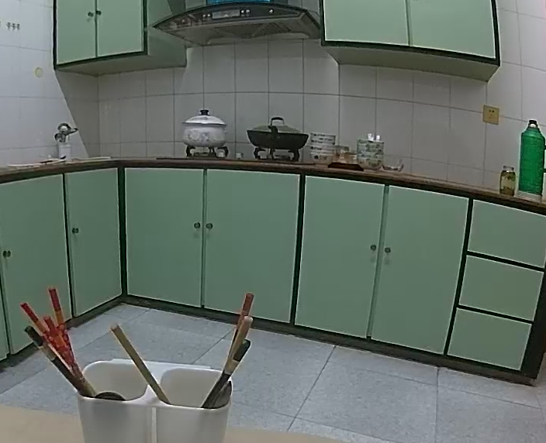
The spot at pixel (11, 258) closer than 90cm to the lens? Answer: No
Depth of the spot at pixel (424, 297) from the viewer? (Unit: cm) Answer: About 199.3cm
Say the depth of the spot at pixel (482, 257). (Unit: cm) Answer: About 189.2cm
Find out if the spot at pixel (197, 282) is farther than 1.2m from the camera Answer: Yes
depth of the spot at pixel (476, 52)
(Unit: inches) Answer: About 73.8in
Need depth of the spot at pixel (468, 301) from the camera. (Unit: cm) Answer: About 193.1cm
